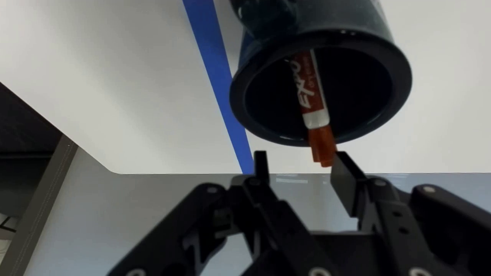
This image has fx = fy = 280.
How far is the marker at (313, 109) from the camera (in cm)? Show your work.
Real size: about 1.7 cm
Edges: (301, 112), (327, 106)
Size in pixels = sqrt((327 - 301)^2 + (112 - 106)^2) = 27 px
Depth = focal length * real size / size in pixels = 280 * 1.7 / 27 = 17.6 cm
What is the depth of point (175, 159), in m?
0.437
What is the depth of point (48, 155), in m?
2.053
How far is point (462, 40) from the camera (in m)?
0.229
